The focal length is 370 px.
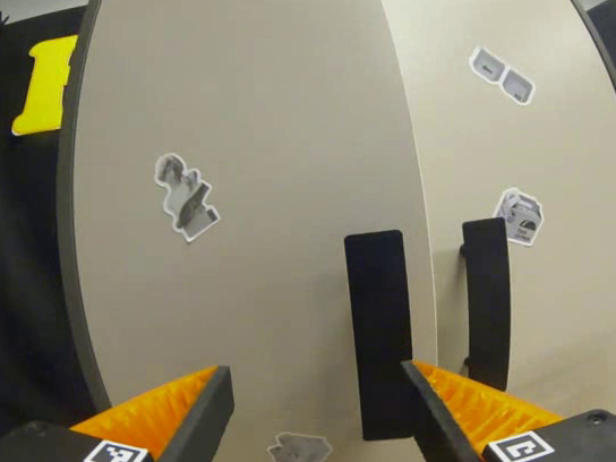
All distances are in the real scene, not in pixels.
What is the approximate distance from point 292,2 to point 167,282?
227 mm

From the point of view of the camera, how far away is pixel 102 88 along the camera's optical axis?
0.715 ft

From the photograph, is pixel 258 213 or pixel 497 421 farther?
pixel 258 213

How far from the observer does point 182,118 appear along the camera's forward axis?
209mm

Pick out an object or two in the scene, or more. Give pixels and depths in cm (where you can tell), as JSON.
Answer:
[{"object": "tall pale cabinet", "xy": [366, 125], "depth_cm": 19.5}, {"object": "dark vertical handle", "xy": [381, 335]}]

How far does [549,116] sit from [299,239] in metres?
0.222

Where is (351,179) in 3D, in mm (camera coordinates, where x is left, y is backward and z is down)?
(-24, -195, -32)

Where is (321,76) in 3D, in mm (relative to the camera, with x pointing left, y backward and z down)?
(-8, -199, -105)

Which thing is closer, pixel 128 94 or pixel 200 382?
pixel 200 382

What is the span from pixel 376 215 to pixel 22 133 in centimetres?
86.0

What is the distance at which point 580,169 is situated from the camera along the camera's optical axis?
223mm

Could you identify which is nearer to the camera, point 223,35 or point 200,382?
point 200,382

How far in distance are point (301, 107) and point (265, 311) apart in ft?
0.446

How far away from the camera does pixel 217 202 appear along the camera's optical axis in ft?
0.672

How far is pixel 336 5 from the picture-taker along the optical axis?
0.199 metres

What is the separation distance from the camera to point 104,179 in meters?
0.214

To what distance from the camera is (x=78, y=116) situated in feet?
0.720

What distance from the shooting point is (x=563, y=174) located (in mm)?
223
